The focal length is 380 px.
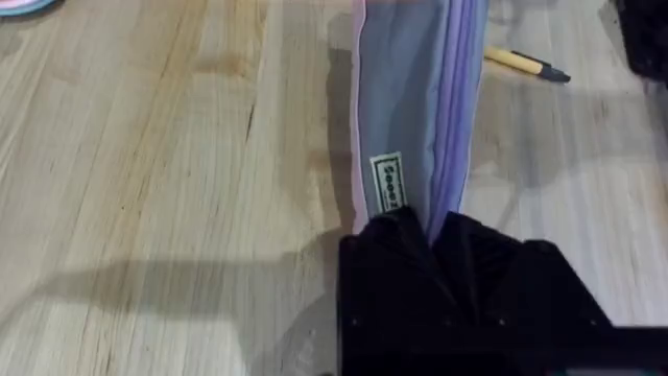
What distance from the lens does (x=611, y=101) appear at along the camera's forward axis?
0.39 metres

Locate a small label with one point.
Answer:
(388,183)

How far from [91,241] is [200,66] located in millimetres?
143

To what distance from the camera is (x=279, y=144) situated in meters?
0.28

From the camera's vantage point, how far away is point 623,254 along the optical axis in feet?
1.09

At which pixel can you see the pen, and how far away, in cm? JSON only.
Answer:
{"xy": [528, 64], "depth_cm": 35.9}

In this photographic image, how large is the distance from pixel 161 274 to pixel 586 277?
12.94 inches

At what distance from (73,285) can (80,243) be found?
25 mm

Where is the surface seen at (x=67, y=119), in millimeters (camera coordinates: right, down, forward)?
(-173, -47, 249)

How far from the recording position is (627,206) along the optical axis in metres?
0.35

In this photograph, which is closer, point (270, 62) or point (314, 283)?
point (314, 283)

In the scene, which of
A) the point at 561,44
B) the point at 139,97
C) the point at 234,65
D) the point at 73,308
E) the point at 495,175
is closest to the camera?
the point at 73,308

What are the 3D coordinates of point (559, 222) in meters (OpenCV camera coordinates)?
(0.196, 0.027, 0.326)

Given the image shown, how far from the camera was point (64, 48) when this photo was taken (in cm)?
26.2

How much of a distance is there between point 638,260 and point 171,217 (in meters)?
0.39

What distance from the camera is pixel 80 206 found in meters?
0.24

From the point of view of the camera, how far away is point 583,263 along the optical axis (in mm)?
320

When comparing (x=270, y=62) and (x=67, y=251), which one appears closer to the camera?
(x=67, y=251)

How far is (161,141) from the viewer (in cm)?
26.0
